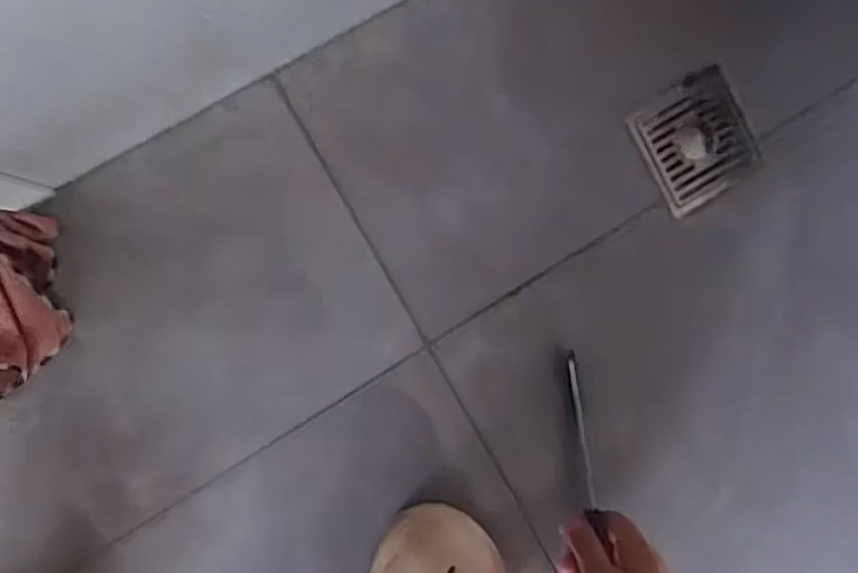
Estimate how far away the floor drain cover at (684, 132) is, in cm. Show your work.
Opposite edges: (672, 85), (725, 192)
Actual size ≈ 10.0 cm
Size in the image = sqrt((725 - 672)^2 + (192 - 85)^2) = 119 px
Focal length ≈ 660 px
Distance from the camera = focal length * actual size / size in the image = 660 * 10.0 / 119 = 55.5 cm
